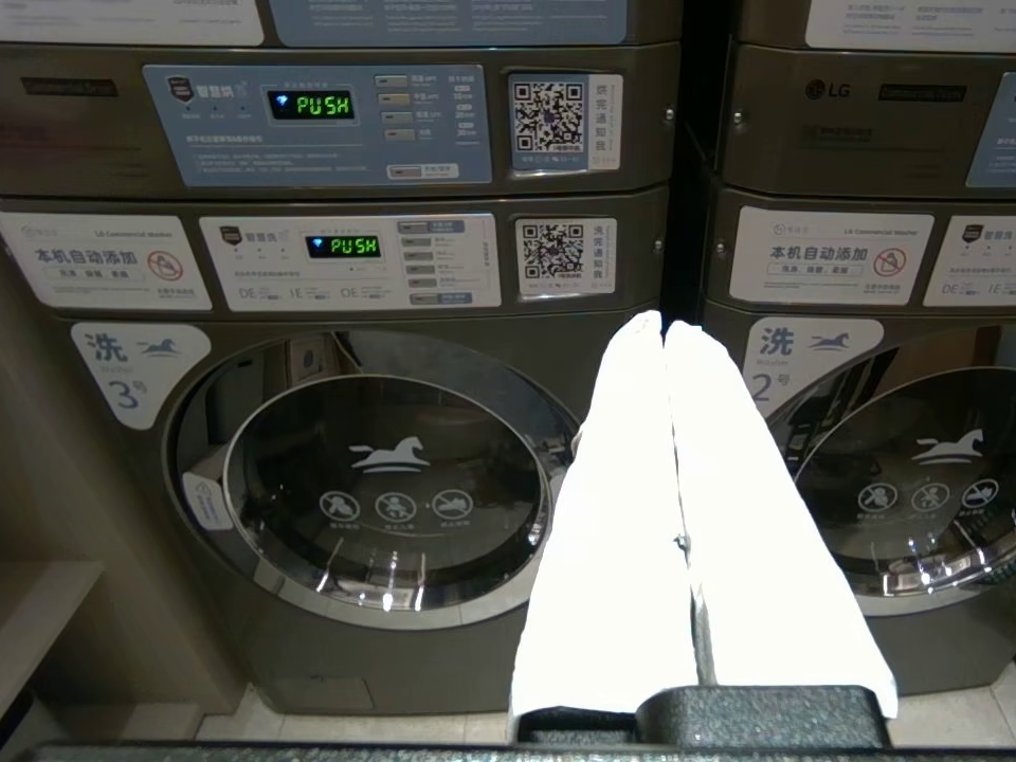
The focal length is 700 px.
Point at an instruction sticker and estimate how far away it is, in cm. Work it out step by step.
Pixel: (103, 260)
Edge pixels: (14, 258), (196, 264)
Size in pixels = sqrt((196 - 14)^2 + (264 - 258)^2) = 182 px
Actual size: about 18.3 cm
Distance = focal length * actual size / size in pixels = 700 * 18.3 / 182 = 70.4 cm
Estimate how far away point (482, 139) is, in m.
0.624
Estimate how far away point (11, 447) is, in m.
0.860
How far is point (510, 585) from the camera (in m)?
1.022
